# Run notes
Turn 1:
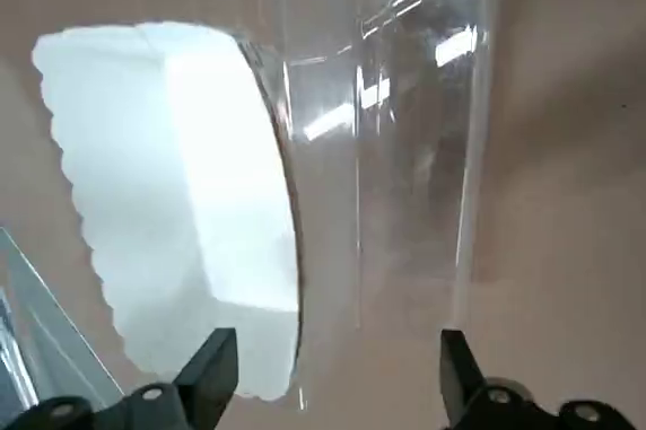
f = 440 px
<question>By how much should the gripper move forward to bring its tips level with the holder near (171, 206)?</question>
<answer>7.7 centimeters</answer>
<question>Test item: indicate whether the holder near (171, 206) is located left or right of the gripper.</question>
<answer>Left</answer>
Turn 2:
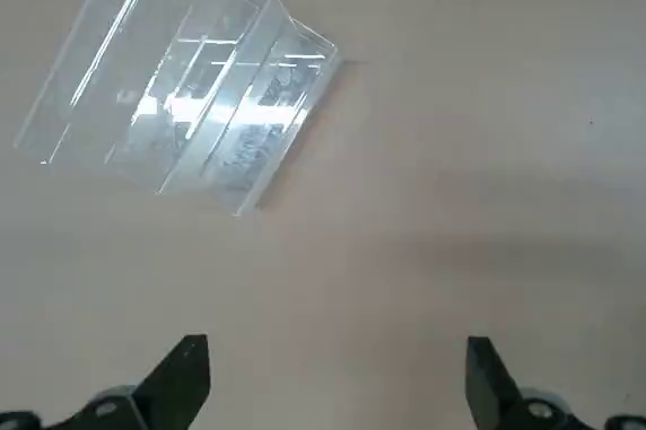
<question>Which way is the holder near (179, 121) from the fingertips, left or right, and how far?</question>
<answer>Left: 19.1 centimeters</answer>
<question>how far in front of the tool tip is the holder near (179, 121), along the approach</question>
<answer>31.6 centimeters</answer>
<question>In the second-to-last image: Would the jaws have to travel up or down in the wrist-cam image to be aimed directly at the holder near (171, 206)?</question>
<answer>Up</answer>
